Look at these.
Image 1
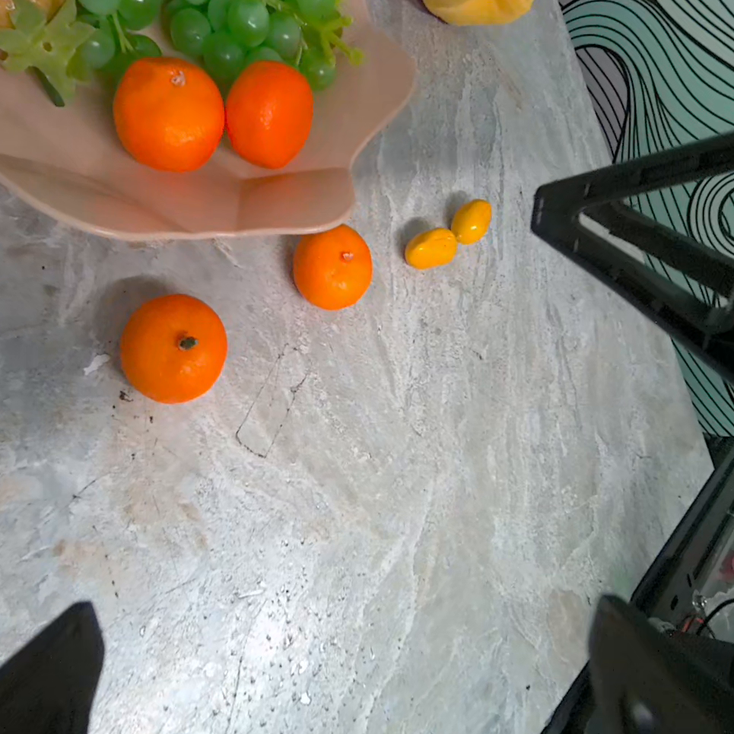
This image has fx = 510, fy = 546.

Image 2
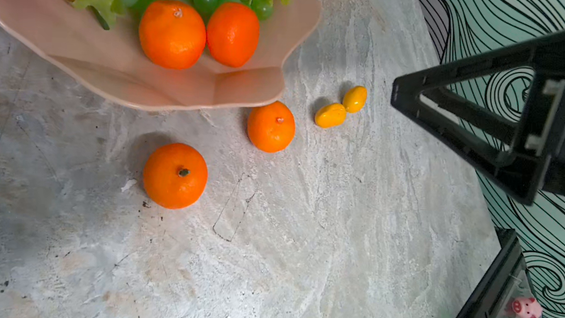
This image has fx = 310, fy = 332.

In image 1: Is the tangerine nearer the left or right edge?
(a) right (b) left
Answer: b
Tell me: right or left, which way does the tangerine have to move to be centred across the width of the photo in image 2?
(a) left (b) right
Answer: b
